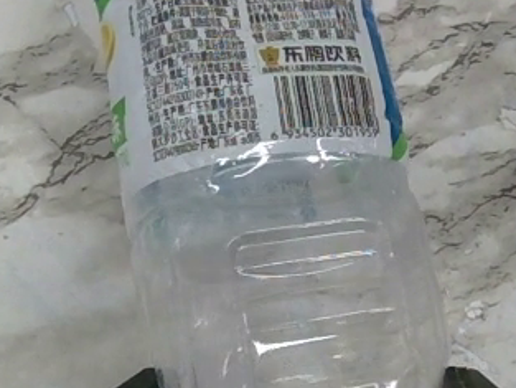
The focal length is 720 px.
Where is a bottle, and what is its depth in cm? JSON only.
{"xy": [272, 212], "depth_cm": 14.4}
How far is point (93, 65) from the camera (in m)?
0.212
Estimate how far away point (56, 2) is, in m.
0.207
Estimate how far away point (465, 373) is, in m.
0.141
